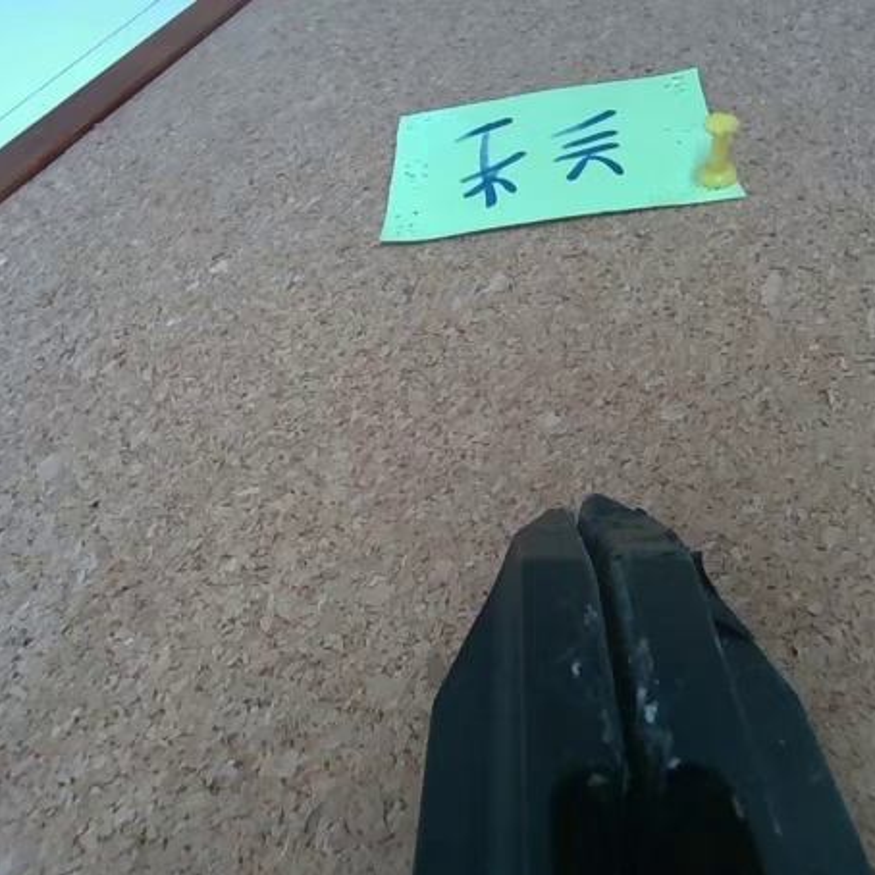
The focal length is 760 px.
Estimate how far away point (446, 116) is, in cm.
18.1
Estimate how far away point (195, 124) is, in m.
0.199
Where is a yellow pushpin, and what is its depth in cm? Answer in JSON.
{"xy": [719, 174], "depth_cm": 15.0}
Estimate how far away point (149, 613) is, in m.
0.110
